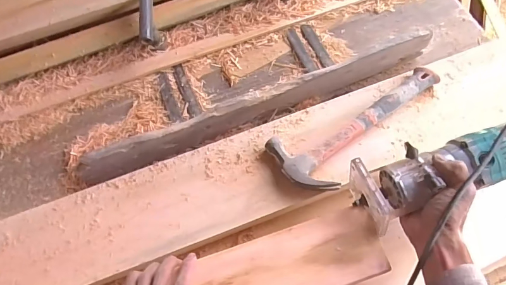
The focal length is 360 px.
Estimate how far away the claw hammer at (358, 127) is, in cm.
60.1
